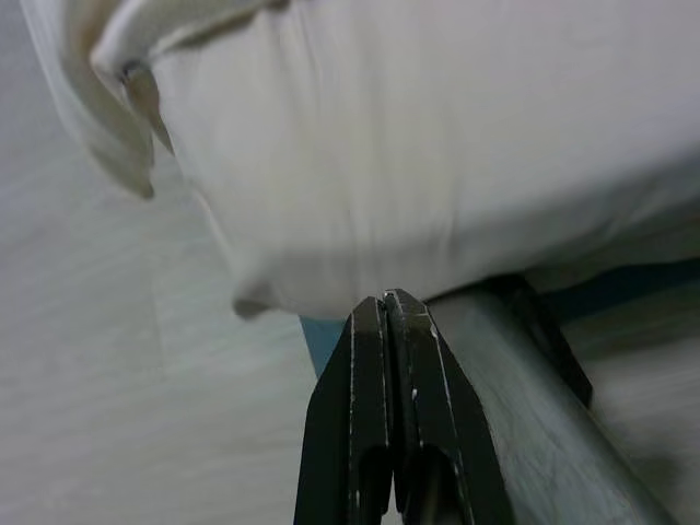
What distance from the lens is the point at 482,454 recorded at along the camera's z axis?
0.211 ft

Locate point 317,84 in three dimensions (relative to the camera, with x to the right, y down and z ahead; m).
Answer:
(-0.018, -0.074, 0.184)

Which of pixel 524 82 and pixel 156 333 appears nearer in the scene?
pixel 524 82

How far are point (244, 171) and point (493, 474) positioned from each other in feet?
0.53

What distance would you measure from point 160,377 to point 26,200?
1.496 feet

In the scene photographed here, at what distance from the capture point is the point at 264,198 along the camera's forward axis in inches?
7.40

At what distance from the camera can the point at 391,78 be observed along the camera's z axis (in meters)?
0.18

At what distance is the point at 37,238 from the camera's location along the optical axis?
2.629ft

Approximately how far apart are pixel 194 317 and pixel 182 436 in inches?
6.78

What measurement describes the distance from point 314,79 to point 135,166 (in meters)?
0.17

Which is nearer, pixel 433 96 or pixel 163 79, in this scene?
pixel 433 96

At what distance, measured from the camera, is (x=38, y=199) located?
0.81 metres

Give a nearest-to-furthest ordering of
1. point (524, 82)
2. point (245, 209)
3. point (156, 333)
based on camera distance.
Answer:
point (524, 82), point (245, 209), point (156, 333)

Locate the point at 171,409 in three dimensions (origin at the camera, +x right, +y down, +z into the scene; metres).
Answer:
(-0.278, 0.214, 0.652)

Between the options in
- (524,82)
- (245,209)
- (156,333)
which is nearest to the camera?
(524,82)

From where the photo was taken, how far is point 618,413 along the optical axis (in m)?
0.51

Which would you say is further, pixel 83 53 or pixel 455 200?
pixel 83 53

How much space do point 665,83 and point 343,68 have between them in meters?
0.12

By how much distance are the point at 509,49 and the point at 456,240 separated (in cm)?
7.4

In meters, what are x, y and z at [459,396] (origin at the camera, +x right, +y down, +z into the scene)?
(0.016, 0.021, 0.071)

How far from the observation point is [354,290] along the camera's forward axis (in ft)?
0.65

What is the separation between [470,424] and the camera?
67 millimetres

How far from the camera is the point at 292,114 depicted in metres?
0.19
